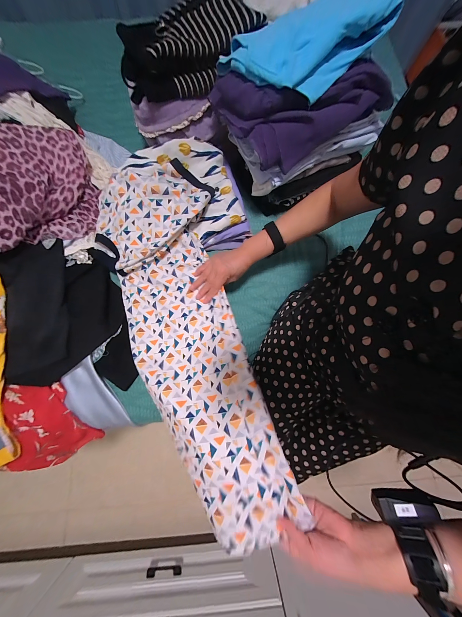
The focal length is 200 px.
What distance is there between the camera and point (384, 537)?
0.873 feet

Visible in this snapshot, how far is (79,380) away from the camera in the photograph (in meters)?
0.468

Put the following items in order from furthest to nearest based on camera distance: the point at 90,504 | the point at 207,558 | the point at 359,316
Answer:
1. the point at 90,504
2. the point at 207,558
3. the point at 359,316

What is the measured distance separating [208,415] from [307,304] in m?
0.295

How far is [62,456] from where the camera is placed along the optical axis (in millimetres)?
535

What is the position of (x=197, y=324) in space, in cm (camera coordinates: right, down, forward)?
(-7.5, 3.6, 44.8)

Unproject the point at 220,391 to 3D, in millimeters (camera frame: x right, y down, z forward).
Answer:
(-20, 154, 369)

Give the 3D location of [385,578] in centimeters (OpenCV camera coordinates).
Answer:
(19.0, 33.3, 24.7)

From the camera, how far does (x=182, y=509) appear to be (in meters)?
0.875

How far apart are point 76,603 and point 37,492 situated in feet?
1.635

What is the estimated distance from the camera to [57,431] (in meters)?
0.479

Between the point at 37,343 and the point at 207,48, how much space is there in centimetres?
70.7

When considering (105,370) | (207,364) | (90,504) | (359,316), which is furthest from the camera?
(90,504)

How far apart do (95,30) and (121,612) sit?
6.239ft

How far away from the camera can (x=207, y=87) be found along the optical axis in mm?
447

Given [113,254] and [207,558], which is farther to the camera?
[207,558]

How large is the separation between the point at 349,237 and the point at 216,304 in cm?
42.5

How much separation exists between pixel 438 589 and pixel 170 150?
840 millimetres

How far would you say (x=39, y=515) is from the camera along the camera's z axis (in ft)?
2.859

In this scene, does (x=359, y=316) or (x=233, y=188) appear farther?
(x=233, y=188)

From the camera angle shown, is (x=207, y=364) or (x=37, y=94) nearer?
(x=207, y=364)

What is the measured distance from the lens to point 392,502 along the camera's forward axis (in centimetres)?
27.1

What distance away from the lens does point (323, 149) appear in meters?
0.446
